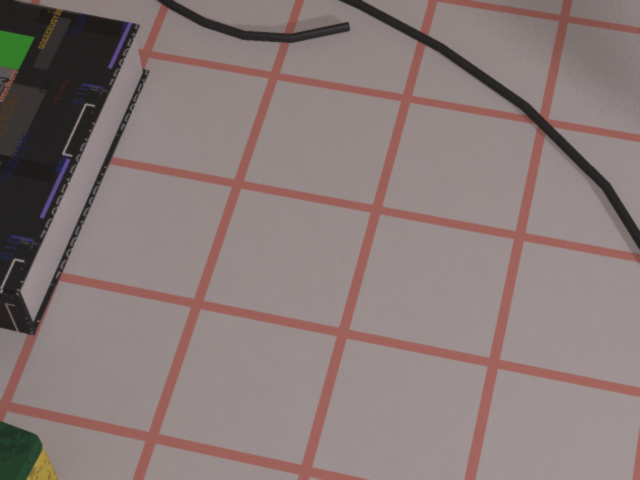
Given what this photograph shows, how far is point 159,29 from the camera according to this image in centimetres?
55.2

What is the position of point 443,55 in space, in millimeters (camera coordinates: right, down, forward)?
(47, -70, 538)

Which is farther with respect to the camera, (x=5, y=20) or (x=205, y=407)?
(x=5, y=20)

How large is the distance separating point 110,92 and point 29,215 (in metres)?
0.061

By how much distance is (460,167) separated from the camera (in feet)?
1.678

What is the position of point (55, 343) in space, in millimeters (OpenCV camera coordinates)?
(-89, 35, 478)

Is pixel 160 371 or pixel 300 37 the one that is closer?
pixel 160 371

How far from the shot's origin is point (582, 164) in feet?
1.661

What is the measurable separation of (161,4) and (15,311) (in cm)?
15.2

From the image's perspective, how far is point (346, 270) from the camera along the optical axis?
0.490 meters

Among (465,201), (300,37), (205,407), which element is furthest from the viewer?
(300,37)

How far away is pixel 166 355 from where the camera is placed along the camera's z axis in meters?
0.474

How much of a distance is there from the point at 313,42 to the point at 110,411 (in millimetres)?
168

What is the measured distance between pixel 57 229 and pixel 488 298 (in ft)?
0.487

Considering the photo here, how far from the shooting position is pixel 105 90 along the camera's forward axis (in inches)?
19.75

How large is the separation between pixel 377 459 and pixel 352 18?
7.28 inches

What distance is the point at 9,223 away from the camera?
1.550 ft

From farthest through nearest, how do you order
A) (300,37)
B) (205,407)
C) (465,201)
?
(300,37) → (465,201) → (205,407)

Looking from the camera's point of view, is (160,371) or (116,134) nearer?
(160,371)

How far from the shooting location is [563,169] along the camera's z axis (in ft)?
1.671

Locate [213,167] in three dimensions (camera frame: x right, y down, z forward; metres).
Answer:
(-0.039, -0.026, 0.515)

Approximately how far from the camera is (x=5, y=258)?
0.465 meters
